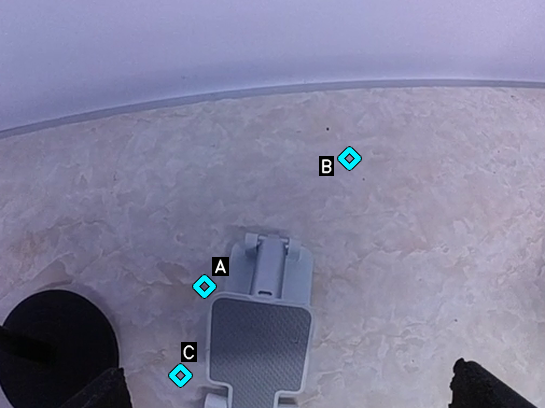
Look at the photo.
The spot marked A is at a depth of 29.6 cm.
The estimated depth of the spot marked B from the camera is 37.3 cm.
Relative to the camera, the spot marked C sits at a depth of 25.6 cm.
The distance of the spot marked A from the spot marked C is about 7.3 cm.
